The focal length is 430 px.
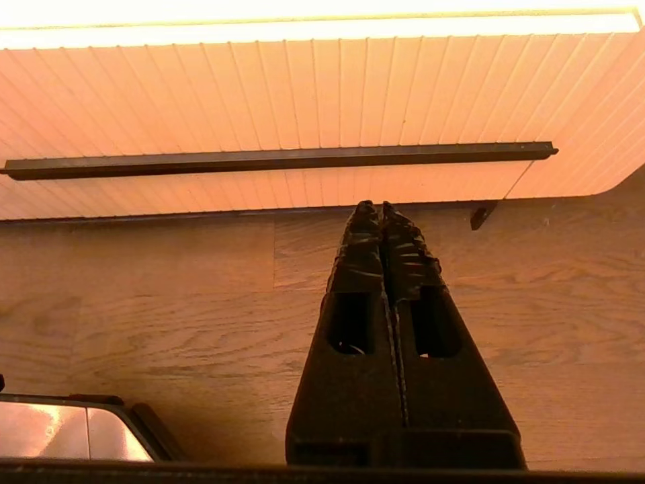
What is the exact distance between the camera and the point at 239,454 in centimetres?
65.0

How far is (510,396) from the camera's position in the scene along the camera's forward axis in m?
0.64

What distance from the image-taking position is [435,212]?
770 millimetres

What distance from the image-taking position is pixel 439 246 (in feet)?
2.44

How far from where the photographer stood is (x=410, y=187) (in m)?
0.57
